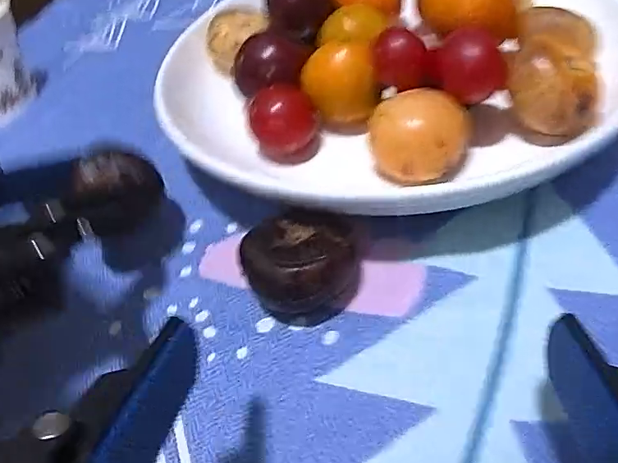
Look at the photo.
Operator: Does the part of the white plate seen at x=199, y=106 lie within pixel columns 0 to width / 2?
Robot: Yes
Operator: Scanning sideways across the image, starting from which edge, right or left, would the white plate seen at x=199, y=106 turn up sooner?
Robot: Left
